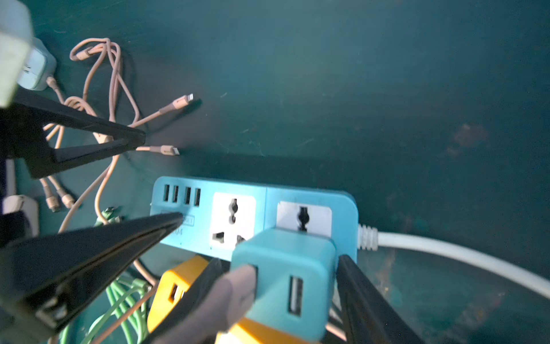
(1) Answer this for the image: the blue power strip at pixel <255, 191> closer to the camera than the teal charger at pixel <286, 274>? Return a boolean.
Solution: false
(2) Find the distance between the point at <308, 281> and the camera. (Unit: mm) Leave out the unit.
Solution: 77
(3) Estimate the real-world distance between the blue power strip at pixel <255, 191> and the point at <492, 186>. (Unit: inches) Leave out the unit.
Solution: 5.7
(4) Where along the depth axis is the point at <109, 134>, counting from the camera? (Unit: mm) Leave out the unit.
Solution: 161
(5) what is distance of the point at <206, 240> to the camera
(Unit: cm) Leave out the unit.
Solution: 13.7
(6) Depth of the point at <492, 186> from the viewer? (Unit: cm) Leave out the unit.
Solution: 11.6
